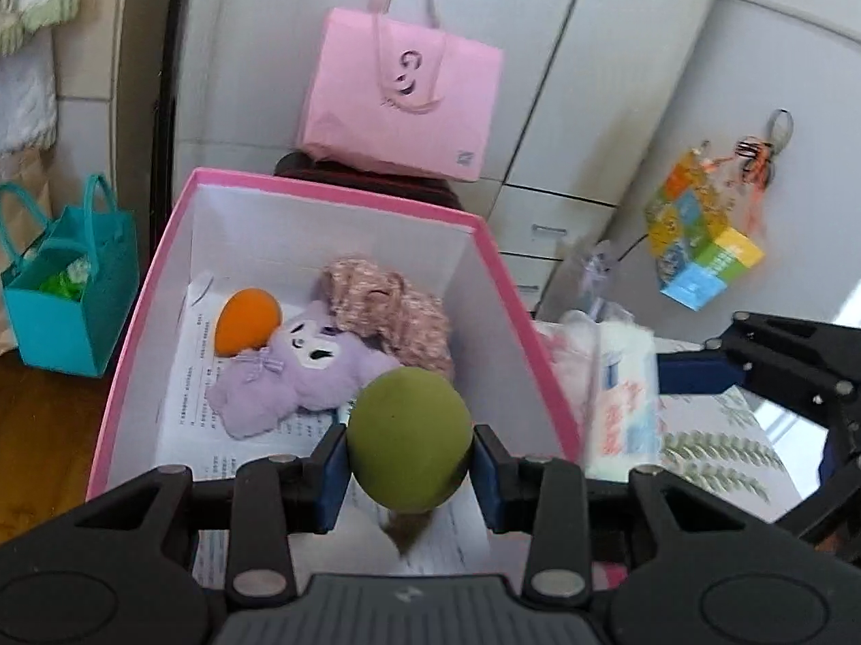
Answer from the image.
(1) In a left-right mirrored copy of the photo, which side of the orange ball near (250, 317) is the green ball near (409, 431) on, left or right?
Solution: left
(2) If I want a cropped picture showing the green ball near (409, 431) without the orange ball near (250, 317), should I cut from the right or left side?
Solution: left
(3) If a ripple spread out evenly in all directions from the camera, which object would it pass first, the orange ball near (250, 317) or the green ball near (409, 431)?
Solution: the green ball
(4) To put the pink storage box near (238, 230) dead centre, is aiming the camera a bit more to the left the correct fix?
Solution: yes
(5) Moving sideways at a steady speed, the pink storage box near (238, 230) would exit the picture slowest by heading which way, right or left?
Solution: right
